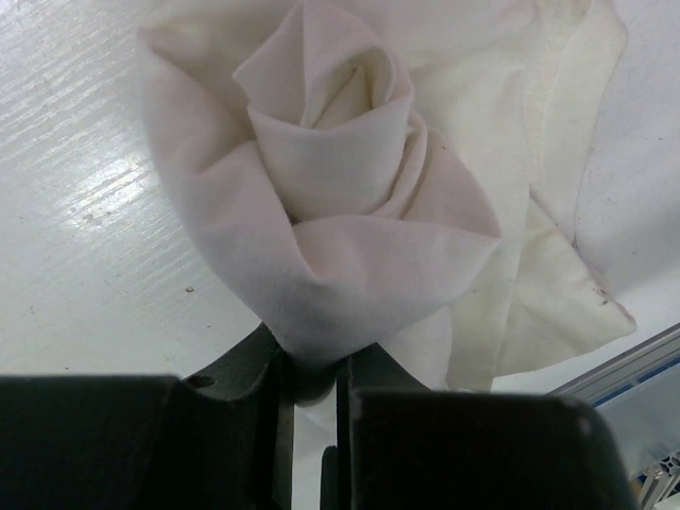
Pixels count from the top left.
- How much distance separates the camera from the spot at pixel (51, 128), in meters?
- Roughly 0.110 m from the viewpoint.
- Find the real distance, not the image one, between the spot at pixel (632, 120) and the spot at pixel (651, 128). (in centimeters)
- Roughly 1.5 cm.
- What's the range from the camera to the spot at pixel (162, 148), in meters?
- The camera is 0.115 m from the spot at pixel (162, 148).
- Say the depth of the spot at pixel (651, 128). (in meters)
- It's 0.181 m away.
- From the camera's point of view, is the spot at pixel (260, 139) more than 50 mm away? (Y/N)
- Y
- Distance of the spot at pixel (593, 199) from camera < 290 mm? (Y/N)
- Y
